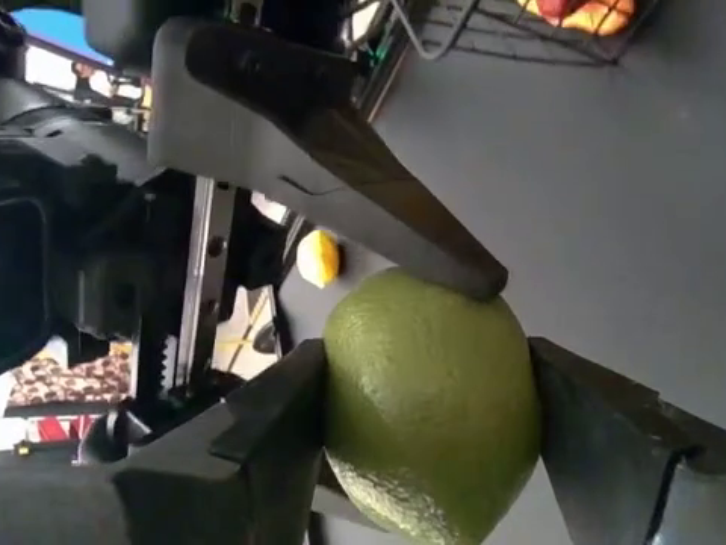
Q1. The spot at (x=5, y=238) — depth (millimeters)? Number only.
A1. 126

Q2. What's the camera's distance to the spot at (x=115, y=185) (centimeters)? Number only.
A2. 14.2

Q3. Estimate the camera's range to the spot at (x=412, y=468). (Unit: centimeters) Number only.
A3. 8.7

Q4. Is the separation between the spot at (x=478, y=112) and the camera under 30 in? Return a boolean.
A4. True

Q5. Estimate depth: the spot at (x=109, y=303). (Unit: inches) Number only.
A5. 5.6

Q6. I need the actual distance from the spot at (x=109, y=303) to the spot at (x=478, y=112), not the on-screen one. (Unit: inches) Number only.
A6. 13.3

